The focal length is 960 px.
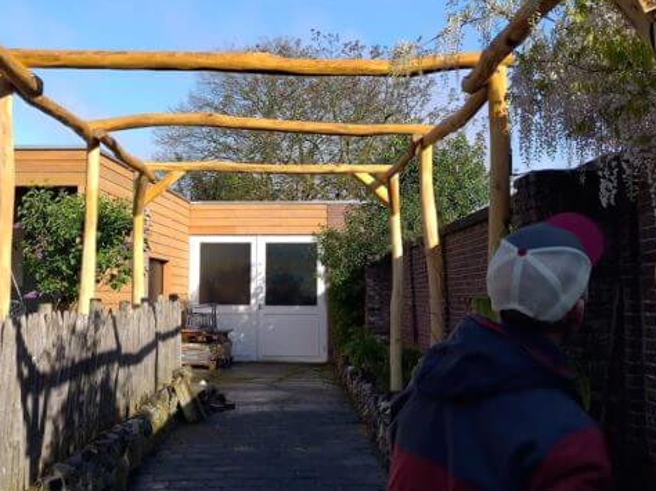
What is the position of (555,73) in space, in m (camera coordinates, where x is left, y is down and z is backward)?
(-1.10, -0.83, -4.65)

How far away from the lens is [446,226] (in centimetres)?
1115

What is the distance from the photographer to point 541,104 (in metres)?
4.88

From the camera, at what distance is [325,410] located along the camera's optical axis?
12.6m

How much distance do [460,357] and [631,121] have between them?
9.06 feet

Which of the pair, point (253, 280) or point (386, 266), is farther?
point (253, 280)

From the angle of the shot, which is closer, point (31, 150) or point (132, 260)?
point (132, 260)

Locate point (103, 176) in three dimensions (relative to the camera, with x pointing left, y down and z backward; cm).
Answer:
(366, -113, -1540)

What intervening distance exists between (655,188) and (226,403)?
9.14 meters

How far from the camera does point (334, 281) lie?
61.7ft

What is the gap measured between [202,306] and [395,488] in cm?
2005

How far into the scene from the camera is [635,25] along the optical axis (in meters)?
3.50

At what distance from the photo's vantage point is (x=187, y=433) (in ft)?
35.3

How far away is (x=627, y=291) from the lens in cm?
549

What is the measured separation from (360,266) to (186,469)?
386 inches

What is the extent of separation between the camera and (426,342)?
42.3 ft

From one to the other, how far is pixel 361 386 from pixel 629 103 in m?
8.11

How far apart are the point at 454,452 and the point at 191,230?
67.1 feet

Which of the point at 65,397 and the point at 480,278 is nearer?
the point at 65,397

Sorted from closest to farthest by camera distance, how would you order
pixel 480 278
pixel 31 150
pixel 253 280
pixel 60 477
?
pixel 60 477 → pixel 480 278 → pixel 31 150 → pixel 253 280

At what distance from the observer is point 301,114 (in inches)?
1133

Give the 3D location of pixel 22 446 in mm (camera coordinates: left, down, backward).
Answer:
(1778, 1164, -5589)

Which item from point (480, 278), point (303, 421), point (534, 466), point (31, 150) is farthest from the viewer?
point (31, 150)
